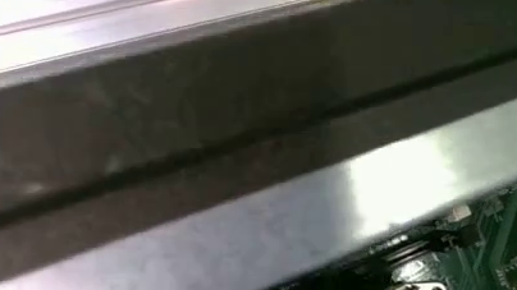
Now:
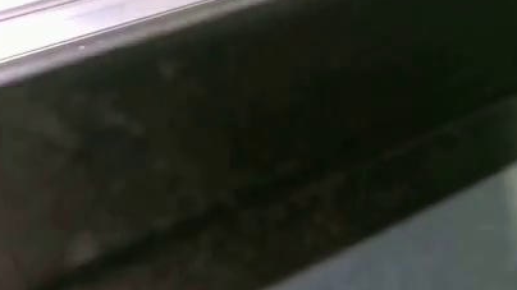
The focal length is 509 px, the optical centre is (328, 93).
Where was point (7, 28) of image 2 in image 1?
[39, 36]
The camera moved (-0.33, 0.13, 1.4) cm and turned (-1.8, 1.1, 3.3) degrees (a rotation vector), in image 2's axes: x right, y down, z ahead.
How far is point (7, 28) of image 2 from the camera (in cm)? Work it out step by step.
Match in image 1: (39, 36)
Lens distortion: small
With the camera's turn undone = (39, 36) rotated by (1.8, -1.1, -3.3) degrees = (22, 36)
Shift in x = 22 − 7 = 15 px
Pixels from centre = 22 − 328 = -306 px
Depth = (focal length × move right − pixels from centre × move ahead) / shift = (509 × (-0.33) − (-306) × 1.4) / 15 = (-167.97 − (-428.4)) / 15 = 260.43 / 15 = 17.4 cm
